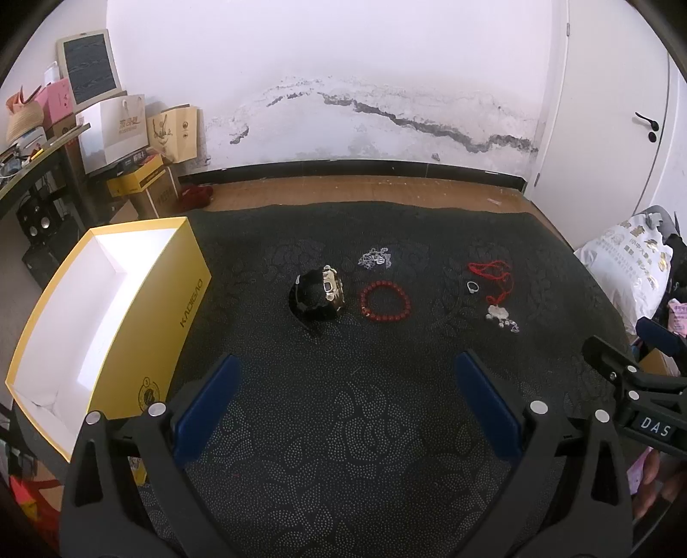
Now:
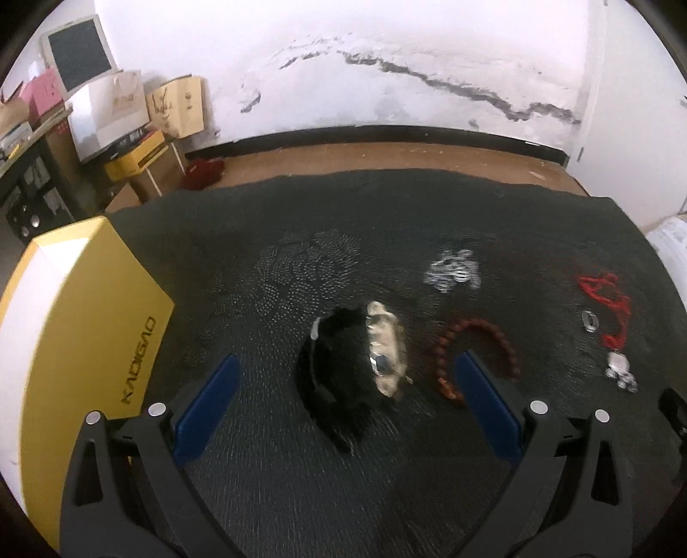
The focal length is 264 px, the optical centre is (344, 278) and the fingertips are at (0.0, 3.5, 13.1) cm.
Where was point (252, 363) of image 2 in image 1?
[262, 304]
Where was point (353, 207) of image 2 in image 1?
[321, 225]
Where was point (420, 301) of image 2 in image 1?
[354, 273]
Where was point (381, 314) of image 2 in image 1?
[329, 269]
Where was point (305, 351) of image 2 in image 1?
[292, 291]
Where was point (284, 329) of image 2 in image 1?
[280, 286]
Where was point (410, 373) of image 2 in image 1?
[346, 304]
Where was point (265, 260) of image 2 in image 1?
[268, 254]
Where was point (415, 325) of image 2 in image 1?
[351, 285]
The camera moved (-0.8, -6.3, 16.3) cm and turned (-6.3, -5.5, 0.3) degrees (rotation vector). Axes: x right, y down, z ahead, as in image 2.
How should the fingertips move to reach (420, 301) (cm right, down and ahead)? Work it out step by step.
Same point in image 1: (354, 273)
Lens distortion: small
Corrected for the turn = (354, 273) rotated by (6.3, 5.5, -0.3) degrees = (380, 243)
Shift in y = 243 - 301 = -58 px
Pixels from centre = 243 - 278 = -35 px
Depth = (focal length × move down - pixels from centre × move ahead) / shift = (264 × (-6.3) - (-35) × 16.3) / (-58) = (-1663.2 - (-570.5)) / (-58) = -1092.7 / (-58) = 18.8 cm
Right of the camera ≈ 5.6 cm
Down from the camera ≈ 1.7 cm
Offset = (right, down, depth) - fingertips = (5.6, 1.7, 18.8) - (0.0, 3.5, 13.1) = (5.6, -1.8, 5.7) cm
Between the fingers? no
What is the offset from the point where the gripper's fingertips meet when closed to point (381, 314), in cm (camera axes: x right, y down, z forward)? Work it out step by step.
Same point in image 1: (329, 269)
Lens distortion: small
Corrected for the turn = (329, 269) rotated by (6.3, 5.5, -0.3) degrees = (354, 240)
Shift in y = 240 - 314 = -74 px
Pixels from centre = 240 - 278 = -38 px
Depth = (focal length × move down - pixels from centre × move ahead) / shift = (264 × (-6.3) - (-38) × 16.3) / (-74) = (-1663.2 - (-619.4)) / (-74) = -1043.8 / (-74) = 14.1 cm
Right of the camera = (x - centre x) × depth / focal length = (381 - 344) × 14.1 / 264 = 2.0 cm
Down from the camera = (y - centre y) × depth / focal length = (314 - 278) × 14.1 / 264 = 1.9 cm
Offset = (right, down, depth) - fingertips = (2.0, 1.9, 14.1) - (0.0, 3.5, 13.1) = (2.0, -1.6, 1.0) cm
Between the fingers? maybe
